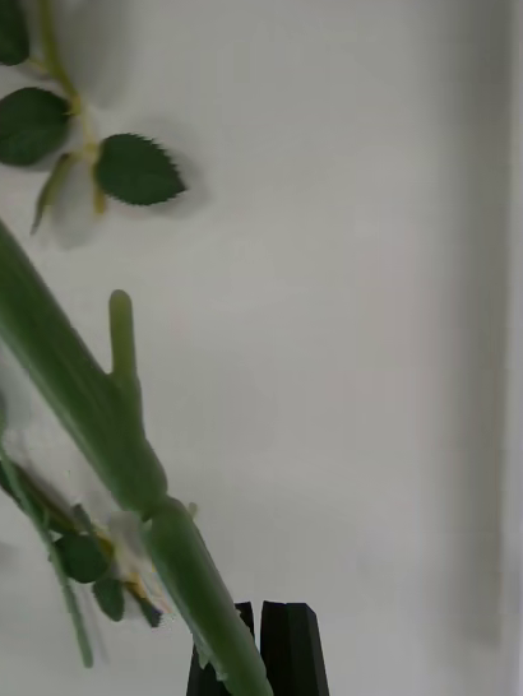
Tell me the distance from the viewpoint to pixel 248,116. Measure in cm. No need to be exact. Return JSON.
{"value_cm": 20}

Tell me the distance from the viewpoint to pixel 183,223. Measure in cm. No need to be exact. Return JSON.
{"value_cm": 22}

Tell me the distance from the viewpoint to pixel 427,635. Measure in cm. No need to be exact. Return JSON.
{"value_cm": 23}

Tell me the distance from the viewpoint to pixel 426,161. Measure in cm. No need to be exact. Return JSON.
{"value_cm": 18}

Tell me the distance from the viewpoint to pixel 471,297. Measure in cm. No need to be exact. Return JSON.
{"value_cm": 19}

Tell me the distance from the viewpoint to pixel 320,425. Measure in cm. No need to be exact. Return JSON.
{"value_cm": 22}

